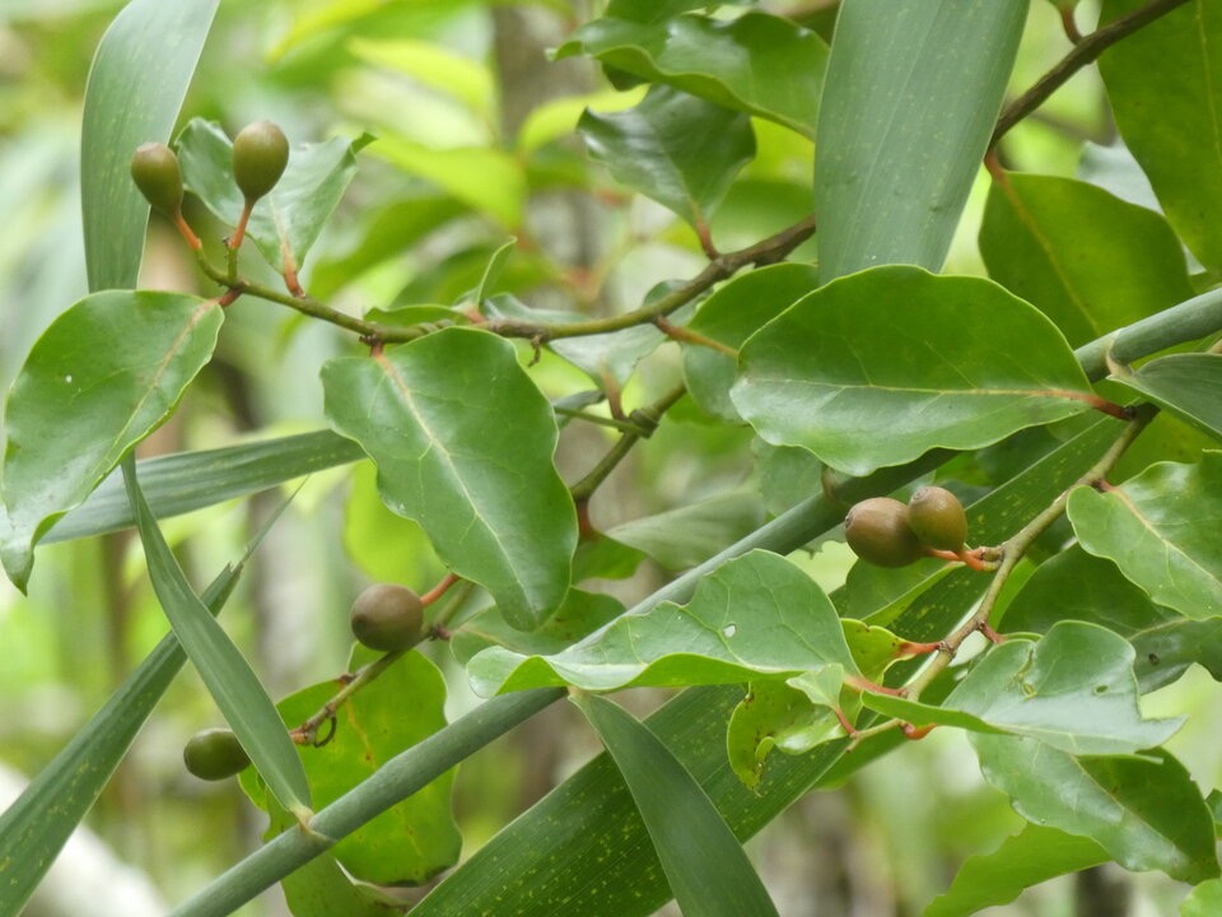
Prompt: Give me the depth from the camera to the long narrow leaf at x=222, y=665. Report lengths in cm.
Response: Somewhere near 41.1 cm.

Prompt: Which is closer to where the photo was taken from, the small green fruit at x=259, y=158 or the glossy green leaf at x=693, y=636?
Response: The nearer one is the glossy green leaf.

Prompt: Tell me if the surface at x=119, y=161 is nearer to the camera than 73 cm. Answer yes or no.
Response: yes

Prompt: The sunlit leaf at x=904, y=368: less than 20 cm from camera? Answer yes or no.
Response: no

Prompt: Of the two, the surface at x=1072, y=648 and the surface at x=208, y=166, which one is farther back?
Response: The surface at x=208, y=166 is more distant.

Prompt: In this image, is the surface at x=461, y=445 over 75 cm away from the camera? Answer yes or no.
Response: no

